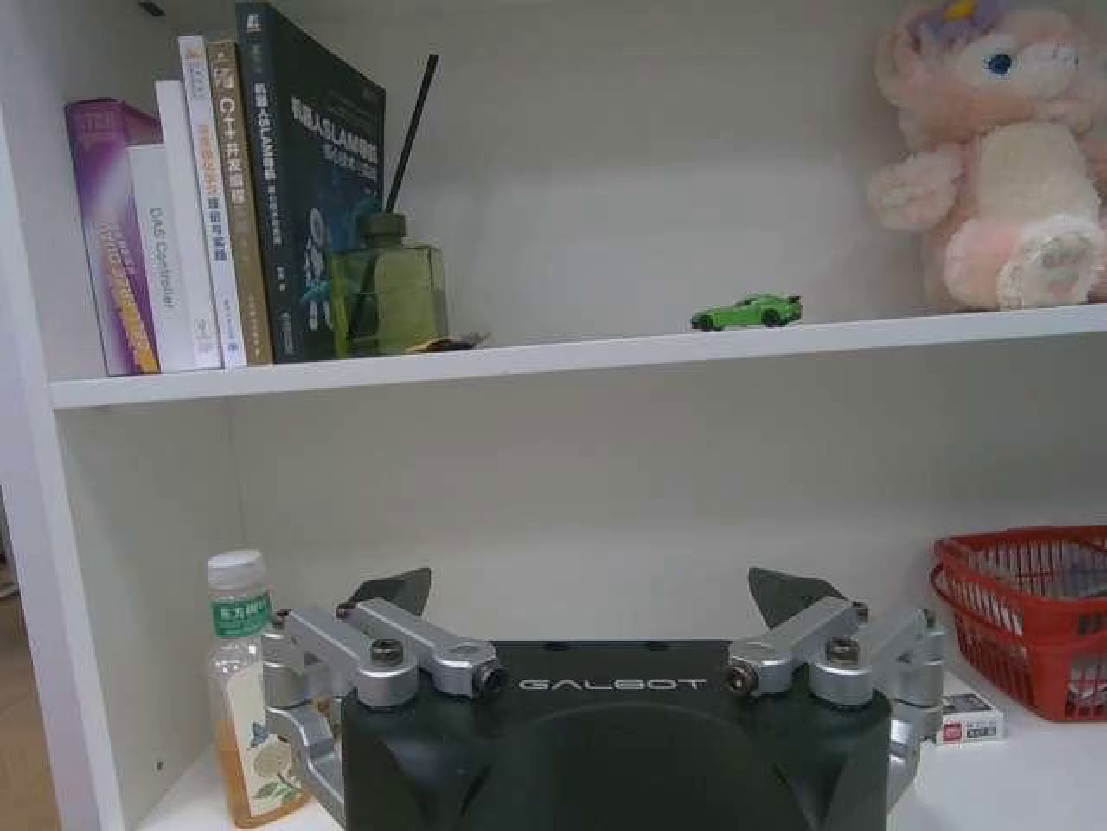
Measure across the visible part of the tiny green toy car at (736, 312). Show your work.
Physical span ≈ 7.7 cm
Edges: (693, 316), (800, 308)
Apparent span = √((800 - 693)² + (316 - 308)²) = 107 px
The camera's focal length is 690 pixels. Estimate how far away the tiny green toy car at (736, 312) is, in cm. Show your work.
Distance = focal length × physical span / apparent span = 690 × 7.7 / 107 = 49.7 cm
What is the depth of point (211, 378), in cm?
46.4
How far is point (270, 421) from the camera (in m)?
0.71
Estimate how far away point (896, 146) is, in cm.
66.1
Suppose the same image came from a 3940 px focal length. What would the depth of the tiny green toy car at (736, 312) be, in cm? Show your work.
Distance = focal length × physical span / apparent span = 3940 × 7.7 / 107 = 283.5 cm
